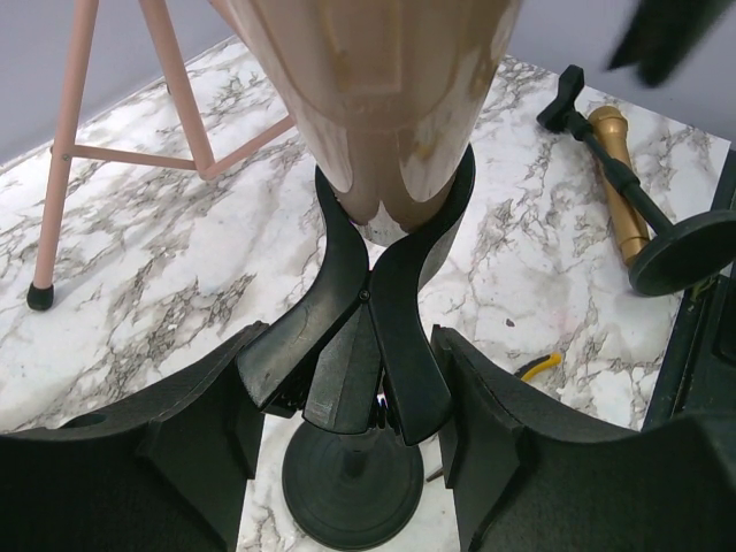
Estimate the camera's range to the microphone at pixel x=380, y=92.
0.065 m
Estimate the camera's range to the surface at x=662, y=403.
0.404 m
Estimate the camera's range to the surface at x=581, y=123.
0.558 m
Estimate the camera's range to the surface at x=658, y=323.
0.450 m
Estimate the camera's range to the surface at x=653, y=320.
0.451 m
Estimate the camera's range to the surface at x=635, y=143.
0.610 m
